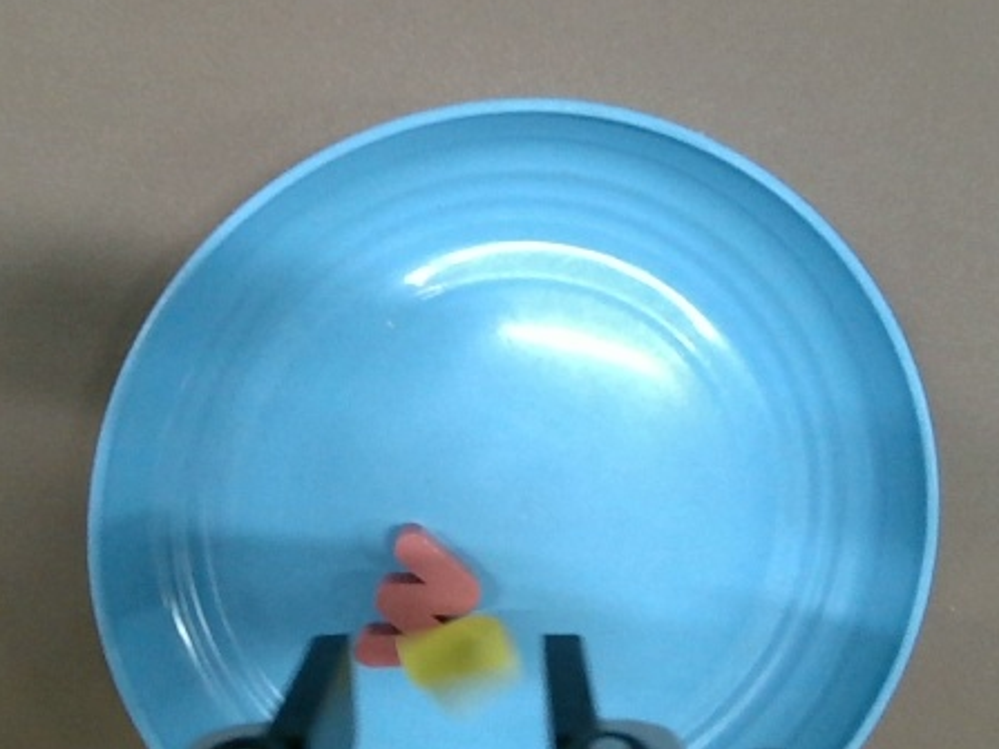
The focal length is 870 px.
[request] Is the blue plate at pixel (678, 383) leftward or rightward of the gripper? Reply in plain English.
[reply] Right, that's it.
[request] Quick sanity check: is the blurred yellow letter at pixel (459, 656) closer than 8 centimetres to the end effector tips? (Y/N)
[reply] Y
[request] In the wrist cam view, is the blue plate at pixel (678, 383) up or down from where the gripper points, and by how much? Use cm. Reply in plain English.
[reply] You need 5 centimetres up.
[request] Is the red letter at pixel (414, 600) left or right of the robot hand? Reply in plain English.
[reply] My answer: left.
